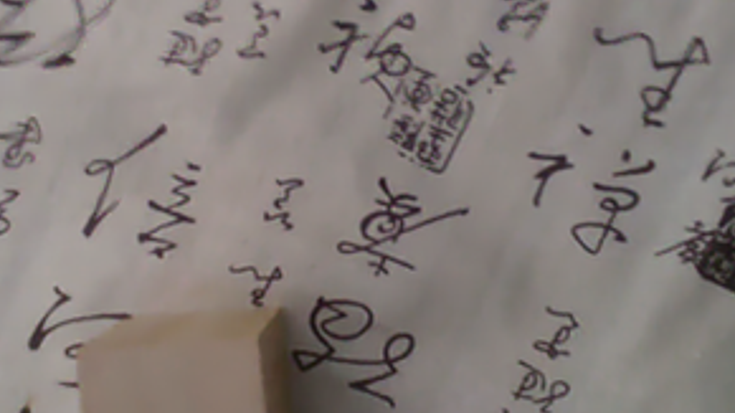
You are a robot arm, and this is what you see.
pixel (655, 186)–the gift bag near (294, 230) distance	Not in the image.
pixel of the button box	No button box in this image.
estimated 3D distance, pixel (143, 89) to the block near (183, 399)	109 millimeters.
pixel (401, 335) z-depth	390 millimeters.
